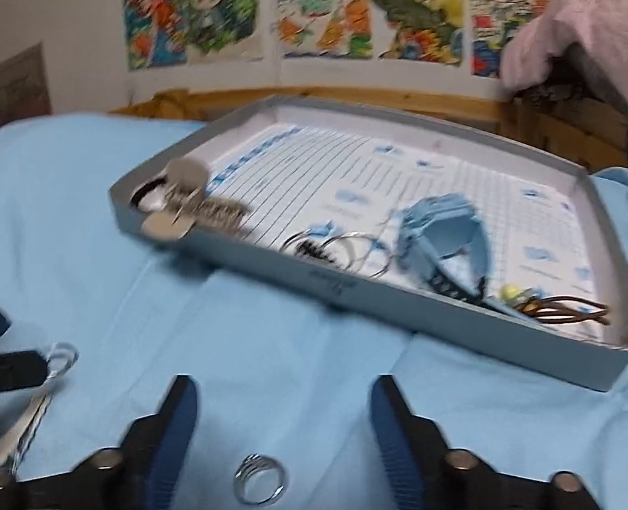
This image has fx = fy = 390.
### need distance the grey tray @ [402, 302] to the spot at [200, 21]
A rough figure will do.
119cm

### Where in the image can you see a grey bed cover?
Not in this picture

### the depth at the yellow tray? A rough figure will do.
Not in this picture

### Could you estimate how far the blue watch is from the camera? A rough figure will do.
22cm

